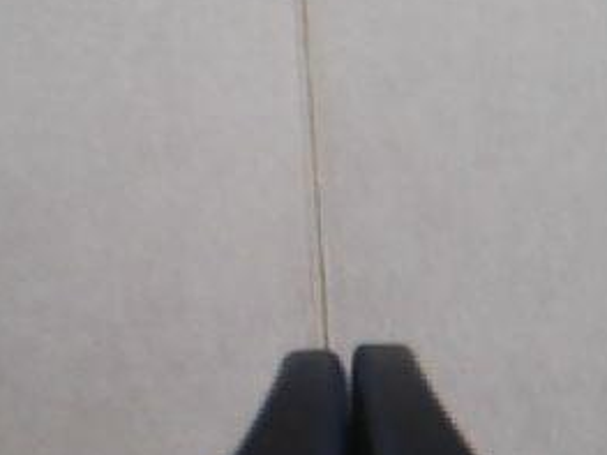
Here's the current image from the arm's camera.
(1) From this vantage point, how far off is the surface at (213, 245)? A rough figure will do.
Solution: 28 cm.
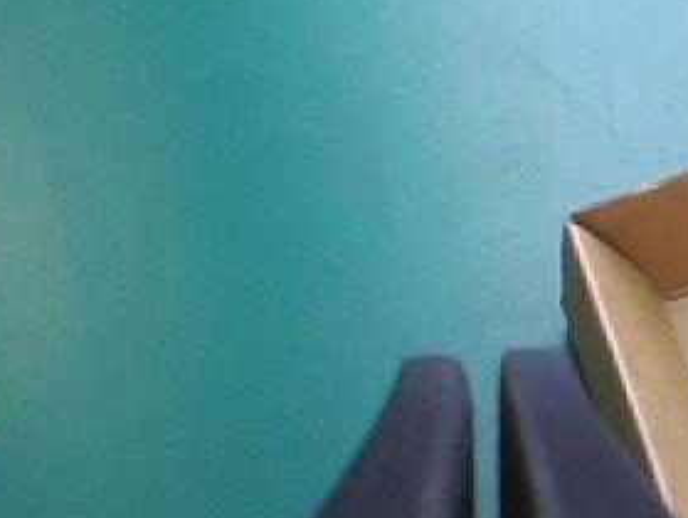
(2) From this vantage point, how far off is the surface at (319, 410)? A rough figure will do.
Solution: 48 cm.
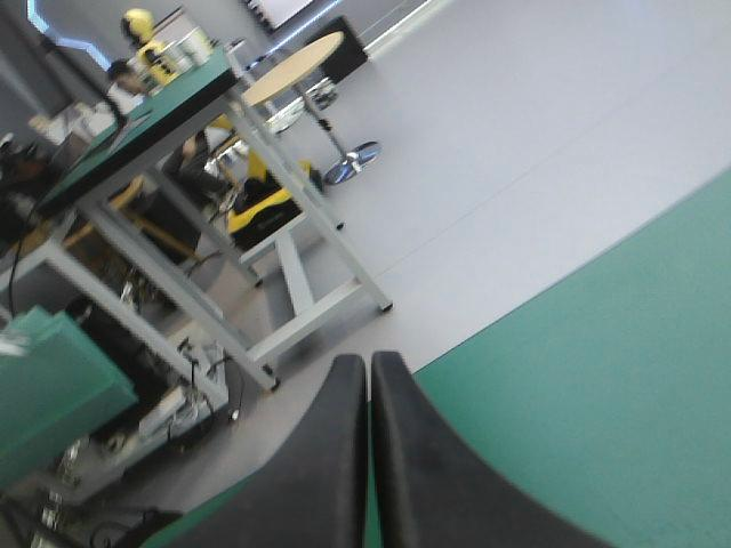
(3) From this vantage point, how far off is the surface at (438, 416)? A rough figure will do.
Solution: 9 cm.
